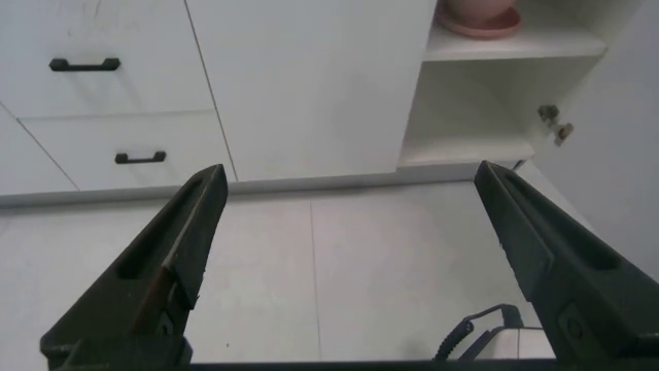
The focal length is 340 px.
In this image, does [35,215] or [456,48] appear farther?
[35,215]

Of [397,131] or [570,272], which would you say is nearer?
[570,272]

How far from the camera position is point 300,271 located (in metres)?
0.787

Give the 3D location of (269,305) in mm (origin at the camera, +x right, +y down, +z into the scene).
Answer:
(-122, 249, 735)

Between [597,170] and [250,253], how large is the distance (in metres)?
0.801

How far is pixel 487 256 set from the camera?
2.720ft

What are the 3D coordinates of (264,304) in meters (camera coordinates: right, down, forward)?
(-0.134, 0.248, 0.736)

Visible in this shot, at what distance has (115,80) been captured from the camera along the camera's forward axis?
1.935ft

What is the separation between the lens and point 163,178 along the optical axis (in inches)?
30.91

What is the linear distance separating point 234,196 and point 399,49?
1.829ft

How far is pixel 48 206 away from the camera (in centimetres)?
89.1

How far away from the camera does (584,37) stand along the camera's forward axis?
0.672 metres

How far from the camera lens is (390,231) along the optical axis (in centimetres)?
86.4

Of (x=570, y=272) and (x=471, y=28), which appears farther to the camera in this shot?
(x=471, y=28)

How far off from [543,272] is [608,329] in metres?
0.021

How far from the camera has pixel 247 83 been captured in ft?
2.032

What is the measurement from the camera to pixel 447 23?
2.240ft

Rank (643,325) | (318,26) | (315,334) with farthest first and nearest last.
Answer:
(315,334) → (318,26) → (643,325)

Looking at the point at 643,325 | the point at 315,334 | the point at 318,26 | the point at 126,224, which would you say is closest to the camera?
the point at 643,325

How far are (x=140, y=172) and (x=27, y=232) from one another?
0.370 metres

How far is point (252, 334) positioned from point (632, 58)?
0.909 meters

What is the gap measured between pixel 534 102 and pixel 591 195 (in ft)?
0.875

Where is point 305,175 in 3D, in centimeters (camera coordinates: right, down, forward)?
(-4.9, -3.7, 82.4)
